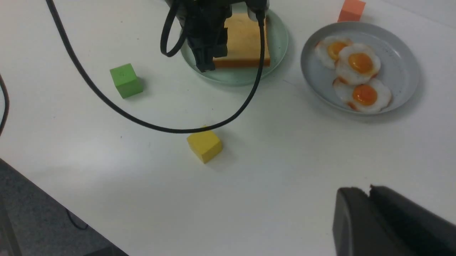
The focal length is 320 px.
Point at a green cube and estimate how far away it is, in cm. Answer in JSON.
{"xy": [127, 84], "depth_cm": 50.8}
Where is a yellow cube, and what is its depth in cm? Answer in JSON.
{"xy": [205, 142], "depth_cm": 46.0}
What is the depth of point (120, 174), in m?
0.475
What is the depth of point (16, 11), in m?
0.630
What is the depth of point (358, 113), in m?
0.502
